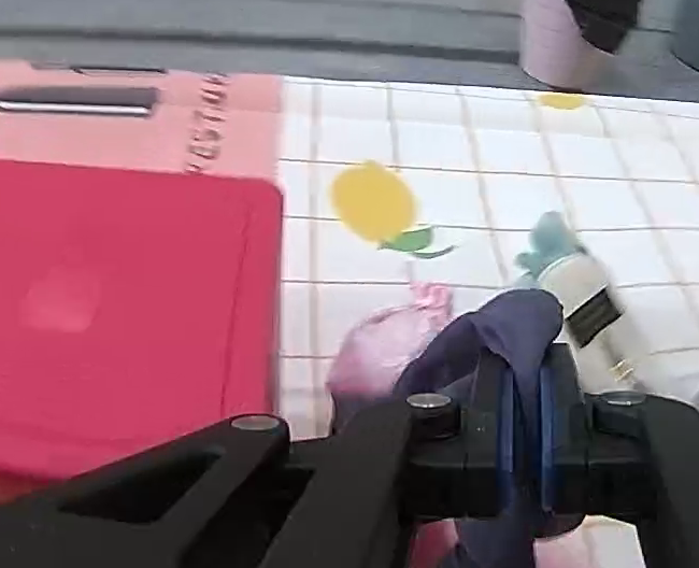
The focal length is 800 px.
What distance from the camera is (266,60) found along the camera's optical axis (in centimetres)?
143.8

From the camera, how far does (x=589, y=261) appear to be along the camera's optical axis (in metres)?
0.344

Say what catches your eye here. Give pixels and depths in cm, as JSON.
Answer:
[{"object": "red box", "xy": [69, 295], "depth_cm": 20.6}, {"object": "dark purple cloth", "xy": [499, 332], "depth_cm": 13.2}, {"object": "lemon-print sheet", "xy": [639, 144], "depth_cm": 50.6}]

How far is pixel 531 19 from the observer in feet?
4.602

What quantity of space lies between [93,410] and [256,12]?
1.533m

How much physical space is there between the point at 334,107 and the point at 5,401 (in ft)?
1.176

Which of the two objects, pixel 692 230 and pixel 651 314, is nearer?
pixel 651 314

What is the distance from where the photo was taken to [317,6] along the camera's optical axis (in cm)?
163.9

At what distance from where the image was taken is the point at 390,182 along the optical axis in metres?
0.453

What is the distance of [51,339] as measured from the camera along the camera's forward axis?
7.63 inches

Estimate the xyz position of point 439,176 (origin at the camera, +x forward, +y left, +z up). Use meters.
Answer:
(0.459, -0.052, 0.062)

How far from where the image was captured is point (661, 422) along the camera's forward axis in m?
0.096

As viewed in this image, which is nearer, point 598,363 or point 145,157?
point 598,363

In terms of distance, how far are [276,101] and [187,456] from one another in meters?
0.426

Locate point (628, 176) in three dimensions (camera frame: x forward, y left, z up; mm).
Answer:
(476, -173, 66)

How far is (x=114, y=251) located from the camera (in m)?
0.220

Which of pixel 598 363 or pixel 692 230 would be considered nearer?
pixel 598 363

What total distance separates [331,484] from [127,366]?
11.6 cm
